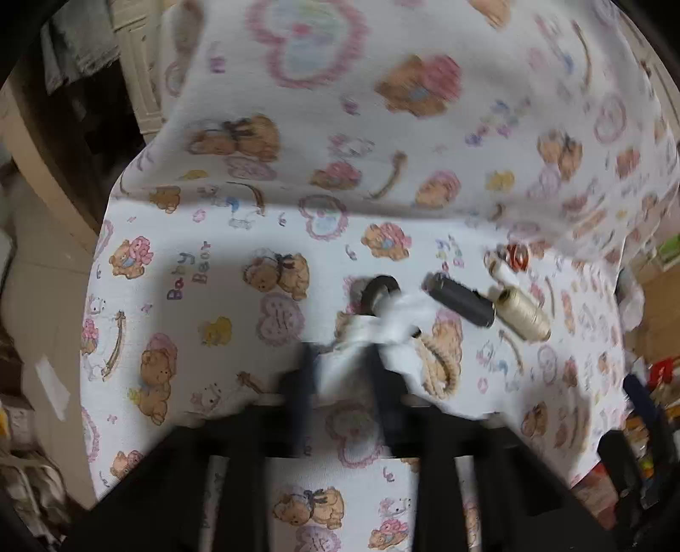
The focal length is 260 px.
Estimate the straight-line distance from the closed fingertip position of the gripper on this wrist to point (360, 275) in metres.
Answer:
0.047

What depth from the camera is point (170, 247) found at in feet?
0.443

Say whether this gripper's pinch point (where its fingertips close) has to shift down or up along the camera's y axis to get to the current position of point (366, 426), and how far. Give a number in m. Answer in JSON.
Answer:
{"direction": "down", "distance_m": 0.039}

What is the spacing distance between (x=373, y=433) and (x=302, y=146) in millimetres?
139

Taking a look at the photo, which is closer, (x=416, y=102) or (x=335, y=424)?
(x=416, y=102)

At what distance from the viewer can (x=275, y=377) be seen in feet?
0.399

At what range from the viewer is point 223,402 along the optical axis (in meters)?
0.111

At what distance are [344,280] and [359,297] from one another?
13 millimetres

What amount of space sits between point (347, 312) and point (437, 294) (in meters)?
0.057

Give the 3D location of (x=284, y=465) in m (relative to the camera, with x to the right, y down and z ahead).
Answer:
(-0.026, 0.090, 0.104)

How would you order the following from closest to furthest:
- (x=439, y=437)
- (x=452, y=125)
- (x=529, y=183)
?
1. (x=439, y=437)
2. (x=452, y=125)
3. (x=529, y=183)

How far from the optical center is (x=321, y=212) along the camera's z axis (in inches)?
6.47

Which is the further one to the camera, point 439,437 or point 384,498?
point 384,498

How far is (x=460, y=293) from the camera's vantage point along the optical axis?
15.0cm

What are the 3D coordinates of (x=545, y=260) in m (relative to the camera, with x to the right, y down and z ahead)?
(0.207, -0.023, 0.201)

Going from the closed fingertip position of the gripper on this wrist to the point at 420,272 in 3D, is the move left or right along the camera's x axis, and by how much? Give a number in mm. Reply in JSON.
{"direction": "right", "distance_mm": 53}

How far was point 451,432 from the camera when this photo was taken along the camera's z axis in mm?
61

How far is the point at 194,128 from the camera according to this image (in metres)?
0.070

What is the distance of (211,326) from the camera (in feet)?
0.407

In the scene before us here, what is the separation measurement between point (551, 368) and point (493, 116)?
0.643 feet

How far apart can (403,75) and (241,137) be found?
6.2 cm

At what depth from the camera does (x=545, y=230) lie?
16.6 cm

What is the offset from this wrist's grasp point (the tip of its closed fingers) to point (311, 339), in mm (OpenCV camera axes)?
(-14, -5, 2)

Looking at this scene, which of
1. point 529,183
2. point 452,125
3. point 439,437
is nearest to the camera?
point 439,437

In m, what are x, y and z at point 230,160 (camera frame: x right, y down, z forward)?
(-0.046, -0.052, 0.096)

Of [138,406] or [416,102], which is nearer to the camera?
[416,102]

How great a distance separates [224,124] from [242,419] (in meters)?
0.097
